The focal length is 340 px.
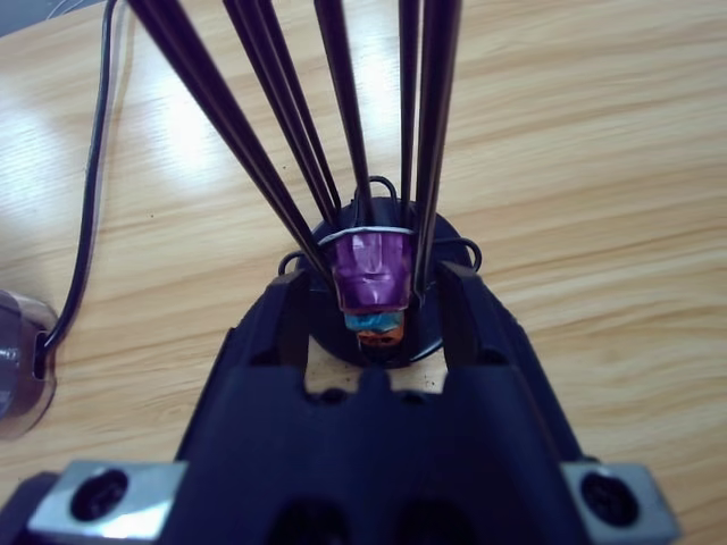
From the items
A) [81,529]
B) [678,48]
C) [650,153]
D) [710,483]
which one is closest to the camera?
[81,529]

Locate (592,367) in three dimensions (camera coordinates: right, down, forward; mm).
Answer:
(125, 45, 191)

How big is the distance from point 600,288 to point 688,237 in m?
0.07

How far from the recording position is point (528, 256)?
8.43 inches

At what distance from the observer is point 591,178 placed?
227mm

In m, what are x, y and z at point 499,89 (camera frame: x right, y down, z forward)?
(0.096, -0.151, 0.254)

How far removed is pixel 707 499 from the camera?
0.546 ft

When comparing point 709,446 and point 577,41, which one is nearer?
point 709,446

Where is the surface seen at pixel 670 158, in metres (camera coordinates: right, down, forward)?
(0.205, -0.089, 0.227)

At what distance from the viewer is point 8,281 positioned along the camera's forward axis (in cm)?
23.7

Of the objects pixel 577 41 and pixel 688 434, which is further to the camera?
pixel 577 41

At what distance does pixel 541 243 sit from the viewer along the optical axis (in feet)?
0.71

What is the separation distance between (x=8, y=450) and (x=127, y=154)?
219mm

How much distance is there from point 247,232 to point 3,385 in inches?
6.39

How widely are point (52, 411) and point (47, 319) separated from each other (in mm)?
60

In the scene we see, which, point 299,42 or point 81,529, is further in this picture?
point 299,42

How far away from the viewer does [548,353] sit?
0.20m

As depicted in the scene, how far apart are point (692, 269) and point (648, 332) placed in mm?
52

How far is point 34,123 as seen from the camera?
283 millimetres

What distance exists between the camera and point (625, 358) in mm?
191

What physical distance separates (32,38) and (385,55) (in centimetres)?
37.1

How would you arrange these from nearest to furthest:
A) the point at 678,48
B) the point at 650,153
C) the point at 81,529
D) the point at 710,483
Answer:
the point at 81,529 < the point at 710,483 < the point at 650,153 < the point at 678,48

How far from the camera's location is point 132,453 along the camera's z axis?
19.5 cm
